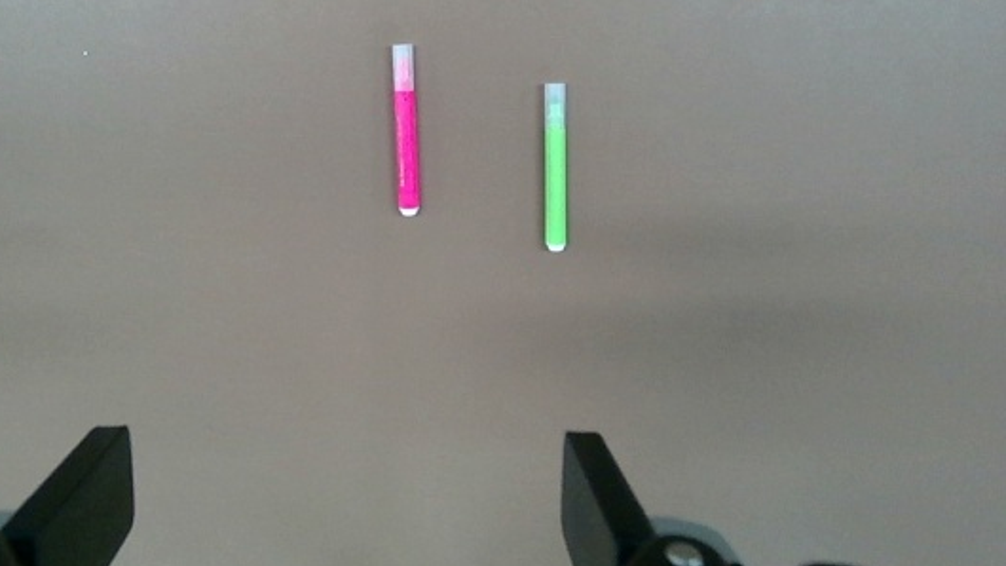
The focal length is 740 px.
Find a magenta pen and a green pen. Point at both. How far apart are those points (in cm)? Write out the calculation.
Magenta pen: pixel (407, 130), depth ≈ 57.0 cm
Green pen: pixel (555, 164), depth ≈ 57.4 cm
Gap across the image ≈ 11.8 cm
Depth gap = 57.4 − 57.0 = 0.4 cm
Total distance = √(gap across the image² + depth gap²) = √(11.8² + 0.4²) = 11.8 cm
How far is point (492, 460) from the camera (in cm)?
62.1
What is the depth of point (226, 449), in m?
0.621
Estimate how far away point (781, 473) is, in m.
0.622
